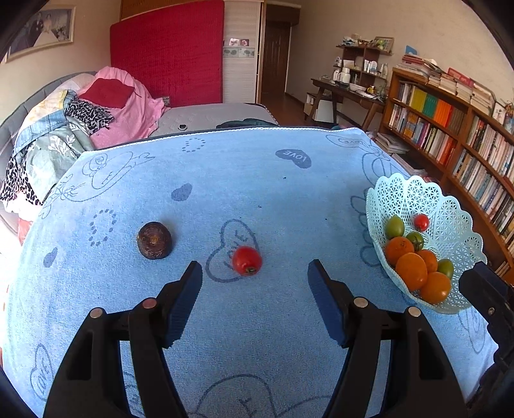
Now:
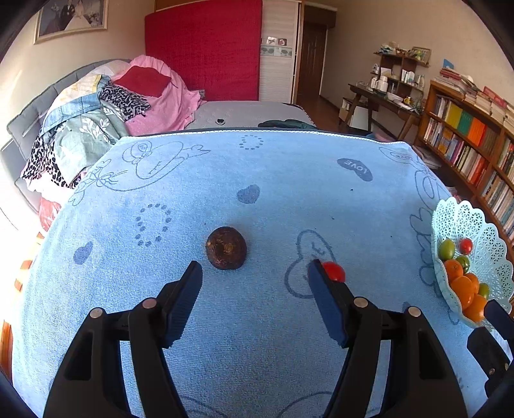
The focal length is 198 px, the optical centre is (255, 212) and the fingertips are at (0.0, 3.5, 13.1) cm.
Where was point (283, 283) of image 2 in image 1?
[204, 269]
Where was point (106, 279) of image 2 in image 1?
[67, 276]
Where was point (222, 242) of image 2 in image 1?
[148, 235]
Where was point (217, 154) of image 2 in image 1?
[160, 159]
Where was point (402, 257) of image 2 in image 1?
[338, 238]
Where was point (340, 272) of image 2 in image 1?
[257, 257]
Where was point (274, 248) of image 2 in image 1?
[199, 238]
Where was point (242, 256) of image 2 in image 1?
[167, 246]
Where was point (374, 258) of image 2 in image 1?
[304, 242]
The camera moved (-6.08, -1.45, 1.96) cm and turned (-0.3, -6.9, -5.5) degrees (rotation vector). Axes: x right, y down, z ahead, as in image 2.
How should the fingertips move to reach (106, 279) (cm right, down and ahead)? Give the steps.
In image 1: (67, 276)
Lens distortion: too large to triangulate
Depth ≈ 15.9 cm
Right of the camera ≈ -15.9 cm
Down from the camera ≈ 7.2 cm
Offset = (right, down, depth) − fingertips = (-15.9, 7.2, 15.9) − (0.0, 3.5, 13.1) = (-15.9, 3.7, 2.8) cm
Would the fingertips close on that exact spot? no
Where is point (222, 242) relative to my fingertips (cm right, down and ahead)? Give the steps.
In image 1: (148, 235)
Lens distortion: too large to triangulate
Depth ≈ 18.0 cm
Right of the camera = (x − centre x) × depth / focal length = (222 − 255) × 18.0 / 198 = -3.0 cm
Down from the camera = (y − centre y) × depth / focal length = (242 − 212) × 18.0 / 198 = 2.7 cm
Offset = (right, down, depth) − fingertips = (-3.0, 2.7, 18.0) − (0.0, 3.5, 13.1) = (-3.0, -0.8, 4.9) cm
Would the fingertips close on that exact spot? no
